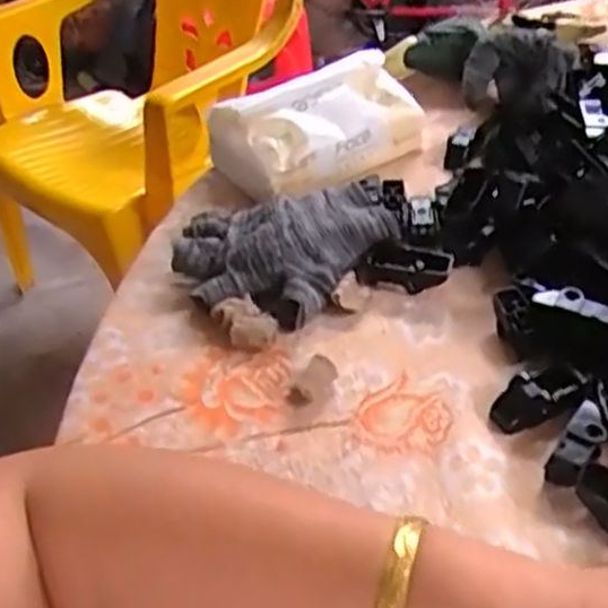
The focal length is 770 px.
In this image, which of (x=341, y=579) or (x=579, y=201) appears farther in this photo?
(x=579, y=201)

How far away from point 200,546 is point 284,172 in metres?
0.30

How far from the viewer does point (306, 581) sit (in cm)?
25.7

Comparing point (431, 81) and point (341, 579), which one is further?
point (431, 81)

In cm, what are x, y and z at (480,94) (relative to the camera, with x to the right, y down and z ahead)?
(13.9, -16.5, 61.6)

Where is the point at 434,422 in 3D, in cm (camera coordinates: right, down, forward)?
(6.8, 6.1, 40.4)

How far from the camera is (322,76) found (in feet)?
1.88

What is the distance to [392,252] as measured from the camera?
0.49 metres

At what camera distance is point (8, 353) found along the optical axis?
145.4 cm

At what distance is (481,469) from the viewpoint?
1.253 ft

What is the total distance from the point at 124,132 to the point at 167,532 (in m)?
1.20

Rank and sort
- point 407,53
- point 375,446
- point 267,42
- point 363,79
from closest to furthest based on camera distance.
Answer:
1. point 375,446
2. point 363,79
3. point 407,53
4. point 267,42

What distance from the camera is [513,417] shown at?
1.307 ft

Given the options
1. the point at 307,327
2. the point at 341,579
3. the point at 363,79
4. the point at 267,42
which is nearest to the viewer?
the point at 341,579

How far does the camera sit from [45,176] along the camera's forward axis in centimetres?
125.0

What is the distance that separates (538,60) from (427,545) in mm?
455

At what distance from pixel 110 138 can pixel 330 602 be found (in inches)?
48.77

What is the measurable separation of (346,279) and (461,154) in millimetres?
173

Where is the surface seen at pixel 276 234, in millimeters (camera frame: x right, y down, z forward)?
(-17, -42, 468)

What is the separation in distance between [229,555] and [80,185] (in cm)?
105.7

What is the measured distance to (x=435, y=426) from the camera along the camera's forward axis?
40.2cm

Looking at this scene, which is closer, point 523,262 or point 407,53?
point 523,262

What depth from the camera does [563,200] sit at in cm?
46.9
